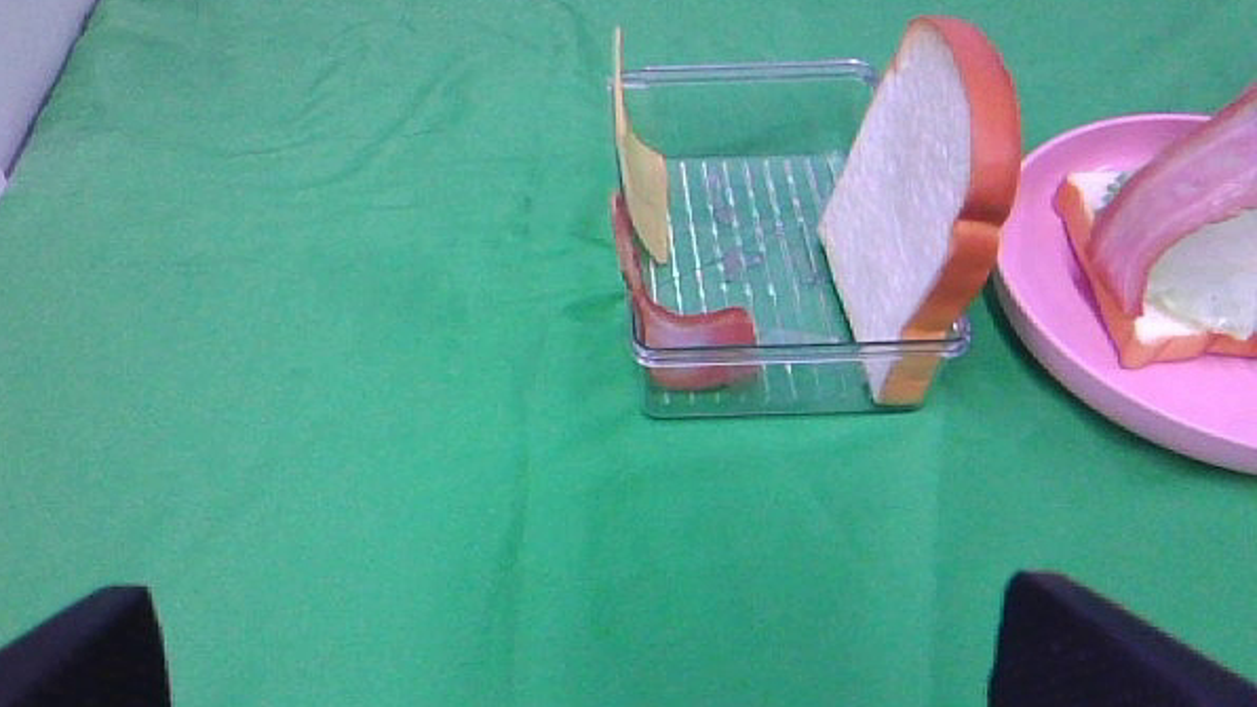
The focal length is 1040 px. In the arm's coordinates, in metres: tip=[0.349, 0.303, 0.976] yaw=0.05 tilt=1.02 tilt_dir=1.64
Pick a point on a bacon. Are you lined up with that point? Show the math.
Bacon: pixel (1199, 182)
Going straight down, the gripper lands: below the picture
Gap right in the picture ≈ 0.254 m
Gap up in the picture ≈ 0.279 m
Picture right, in the arm's axes = (cos(yaw), sin(yaw)) = (cos(0.05), sin(0.05)) = (0.999, 0.050)
Picture up, in the arm's axes = (-sin(yaw), cos(yaw)) = (-0.050, 0.999)
Move = gap right * picture right + gap up * picture up = 0.254 * (0.999, 0.050) + 0.279 * (-0.050, 0.999) = (0.240, 0.291) m
New position = tip + move = (0.349, 0.303) + (0.240, 0.291) = (0.589, 0.594) m
Length of the move = sqrt(0.240^2 + 0.291^2) = 0.377 m
Lined up (within 0.02 m)? 0.377 >= 0.02, so no
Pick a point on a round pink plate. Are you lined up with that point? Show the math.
Round pink plate: pixel (1194, 408)
Going straight down, the gripper lands: below the picture
Gap right in the picture ≈ 0.259 m
Gap up in the picture ≈ 0.210 m
Picture right, in the arm's axes = (cos(yaw), sin(yaw)) = (cos(0.05), sin(0.05)) = (0.999, 0.050)
Picture up, in the arm's axes = (-sin(yaw), cos(yaw)) = (-0.050, 0.999)
Move = gap right * picture right + gap up * picture up = 0.259 * (0.999, 0.050) + 0.210 * (-0.050, 0.999) = (0.248, 0.223) m
New position = tip + move = (0.349, 0.303) + (0.248, 0.223) = (0.597, 0.526) m
Length of the move = sqrt(0.248^2 + 0.223^2) = 0.334 m
Lined up (within 0.02 m)? 0.334 >= 0.02, so no
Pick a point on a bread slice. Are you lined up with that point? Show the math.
Bread slice: pixel (922, 201)
Going straight down, the gripper lands: below the picture
Gap right in the picture ≈ 0.132 m
Gap up in the picture ≈ 0.249 m
Picture right, in the arm's axes = (cos(yaw), sin(yaw)) = (cos(0.05), sin(0.05)) = (0.999, 0.050)
Picture up, in the arm's axes = (-sin(yaw), cos(yaw)) = (-0.050, 0.999)
Move = gap right * picture right + gap up * picture up = 0.132 * (0.999, 0.050) + 0.249 * (-0.050, 0.999) = (0.119, 0.255) m
New position = tip + move = (0.349, 0.303) + (0.119, 0.255) = (0.468, 0.558) m
Length of the move = sqrt(0.119^2 + 0.255^2) = 0.281 m
Lined up (within 0.02 m)? 0.281 >= 0.02, so no
